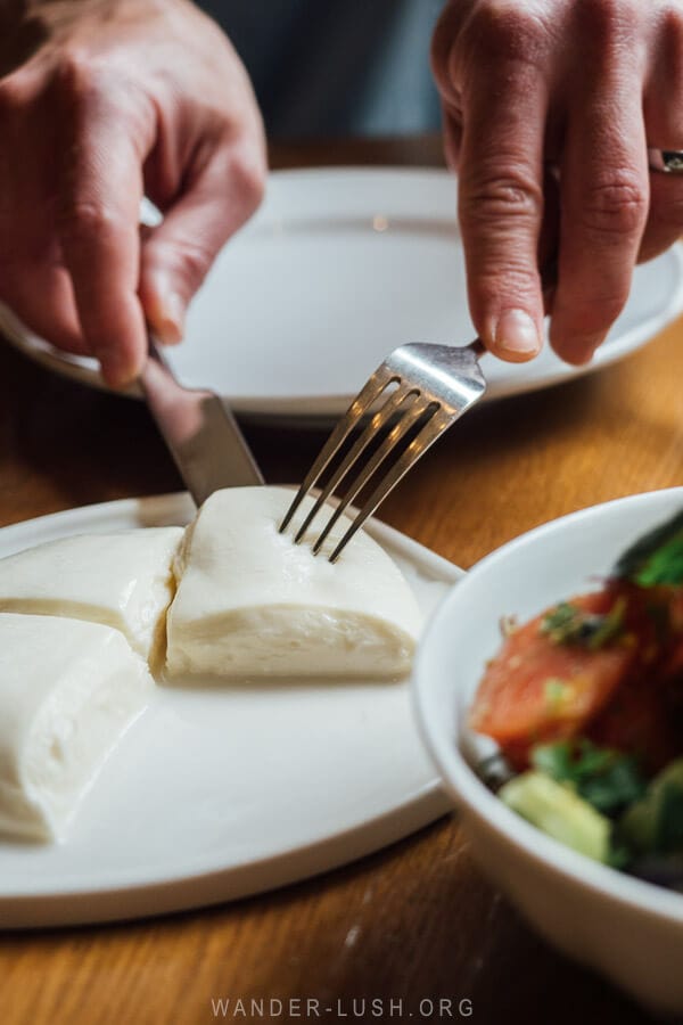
[request] Judging from the image, how far is the knife near (197, 431) from the spot at pixel (83, 776)?
A) 15 cm
B) 21 cm
[reply] A)
[request] camera to the knife near (197, 431) distance pls
A) 91 cm
B) 290 cm
C) 51 cm
D) 163 cm
[reply] C)
[request] I'm wondering how far the sliced cheese wedge near (285, 599) is from the spot at pixel (293, 768).
A) 10 cm
B) 5 cm
[reply] B)
